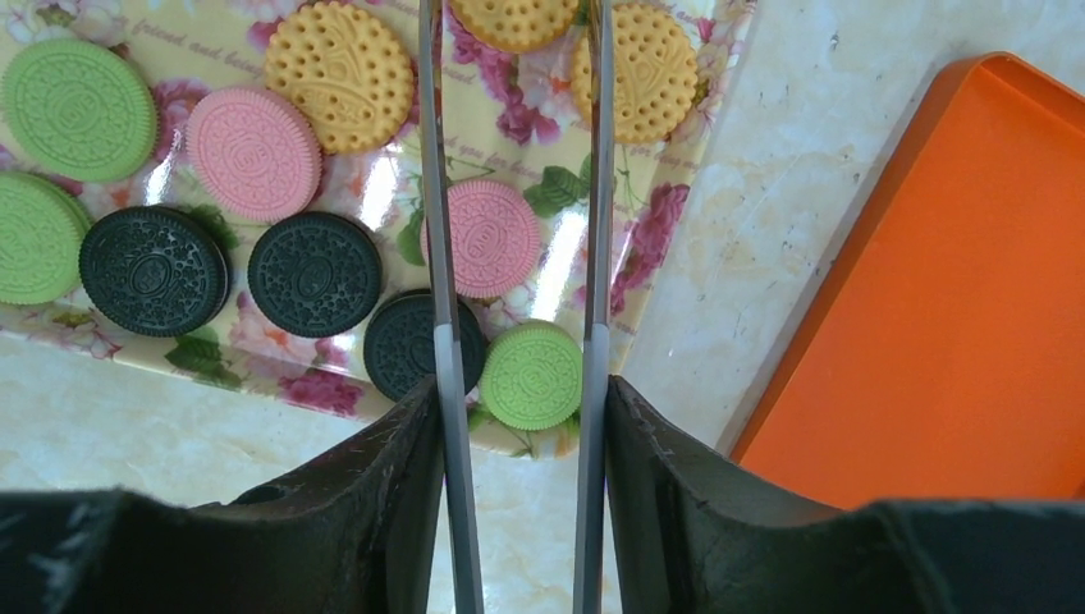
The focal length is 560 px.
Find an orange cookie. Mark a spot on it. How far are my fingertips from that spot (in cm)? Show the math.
Where the fingertips would meet: pixel (528, 387), depth ≈ 14.9 cm
Orange cookie: pixel (337, 63), depth ≈ 18.2 cm
Ahead = object depth - fingertip depth = 18.2 - 14.9 = 3.3 cm
Right of the fingertips ≈ -6.4 cm
Down from the fingertips ≈ -10.3 cm
Distance = √(ahead² + right² + down²) = √(3.3² + (-6.4)² + (-10.3)²) = 12.6 cm
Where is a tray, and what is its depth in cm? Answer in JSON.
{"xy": [193, 44], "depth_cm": 18.5}
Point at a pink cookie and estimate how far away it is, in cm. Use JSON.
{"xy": [253, 150], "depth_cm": 18.2}
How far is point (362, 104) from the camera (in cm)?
18.6
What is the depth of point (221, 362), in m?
0.207
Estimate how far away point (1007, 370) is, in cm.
27.0
